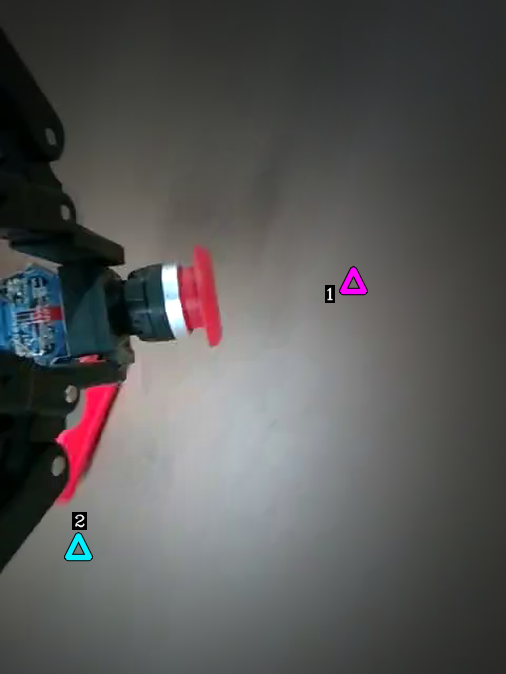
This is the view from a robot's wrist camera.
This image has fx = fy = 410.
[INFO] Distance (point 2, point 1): 30.9 cm
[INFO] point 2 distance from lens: 33.5 cm
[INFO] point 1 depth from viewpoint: 30.4 cm
